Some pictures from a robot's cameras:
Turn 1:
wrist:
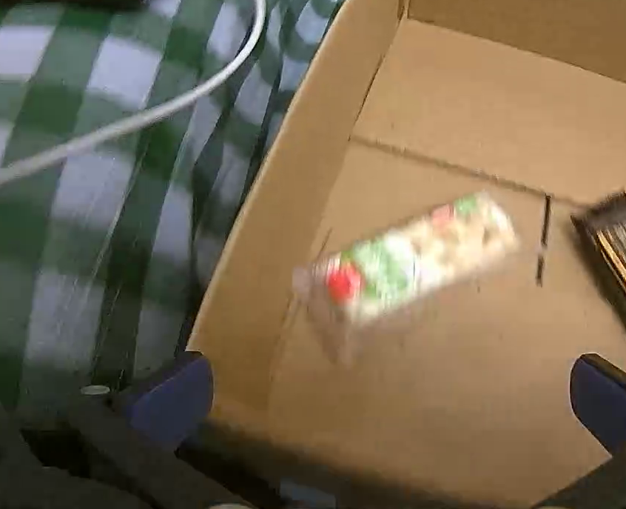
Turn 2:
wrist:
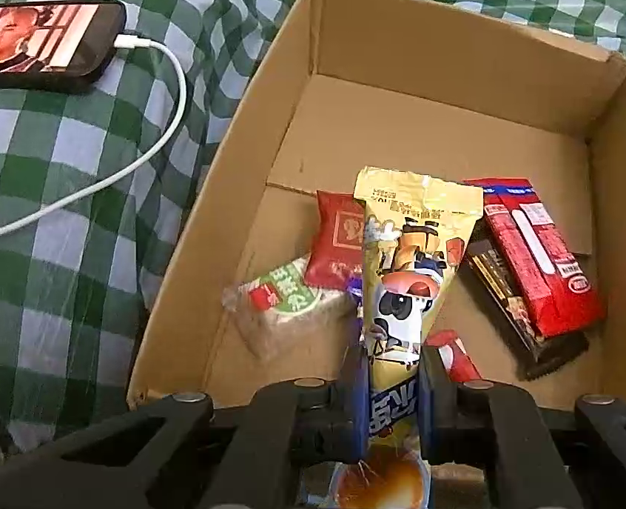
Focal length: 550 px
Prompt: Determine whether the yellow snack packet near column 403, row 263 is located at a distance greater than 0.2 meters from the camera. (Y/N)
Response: N

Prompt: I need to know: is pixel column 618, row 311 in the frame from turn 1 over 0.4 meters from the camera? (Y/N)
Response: N

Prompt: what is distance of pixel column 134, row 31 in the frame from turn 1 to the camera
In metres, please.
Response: Pixel column 134, row 31 in the frame from turn 1 has a depth from the camera of 0.245 meters.

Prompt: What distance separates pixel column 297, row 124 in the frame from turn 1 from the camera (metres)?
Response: The camera sees pixel column 297, row 124 in the frame from turn 1 at a depth of 0.240 meters.

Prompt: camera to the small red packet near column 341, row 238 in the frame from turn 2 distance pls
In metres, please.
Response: The small red packet near column 341, row 238 in the frame from turn 2 appears at a camera distance of 0.353 meters.

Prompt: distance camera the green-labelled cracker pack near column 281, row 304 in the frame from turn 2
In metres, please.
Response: The camera depth at the green-labelled cracker pack near column 281, row 304 in the frame from turn 2 is 0.341 meters.

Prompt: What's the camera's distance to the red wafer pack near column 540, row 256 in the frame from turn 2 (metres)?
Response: The red wafer pack near column 540, row 256 in the frame from turn 2 is at a depth of 0.367 meters.

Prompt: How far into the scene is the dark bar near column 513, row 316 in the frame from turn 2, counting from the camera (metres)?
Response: The camera depth at the dark bar near column 513, row 316 in the frame from turn 2 is 0.348 meters.

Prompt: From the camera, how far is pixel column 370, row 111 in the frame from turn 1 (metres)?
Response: Relative to the camera, pixel column 370, row 111 in the frame from turn 1 sits at a depth of 0.355 meters.

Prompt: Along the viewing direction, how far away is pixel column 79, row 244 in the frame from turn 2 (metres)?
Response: Pixel column 79, row 244 in the frame from turn 2 sits 0.291 meters from the camera.

